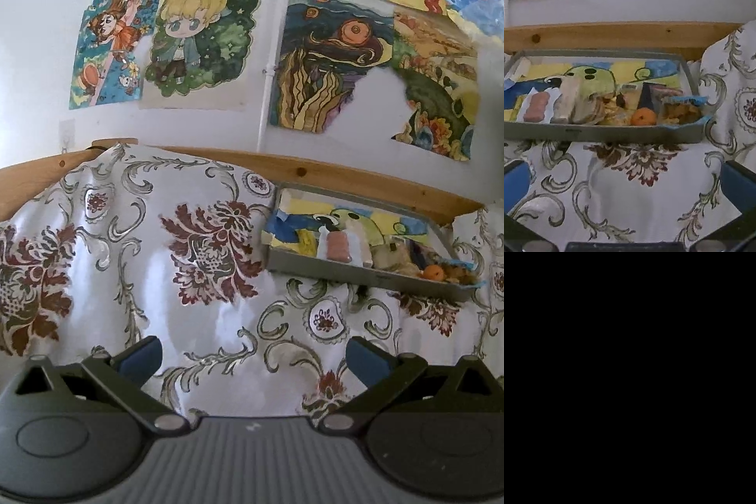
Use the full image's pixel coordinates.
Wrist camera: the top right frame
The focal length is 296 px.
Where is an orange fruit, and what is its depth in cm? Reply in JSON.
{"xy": [643, 116], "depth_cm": 41.1}
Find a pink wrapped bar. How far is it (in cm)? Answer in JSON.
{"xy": [536, 107], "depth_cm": 44.4}
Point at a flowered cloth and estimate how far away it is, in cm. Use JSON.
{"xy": [645, 187], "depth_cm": 35.4}
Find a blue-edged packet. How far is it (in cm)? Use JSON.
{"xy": [683, 110], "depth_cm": 41.9}
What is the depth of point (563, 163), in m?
0.384
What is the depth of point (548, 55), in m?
0.626
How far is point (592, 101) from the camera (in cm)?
43.3
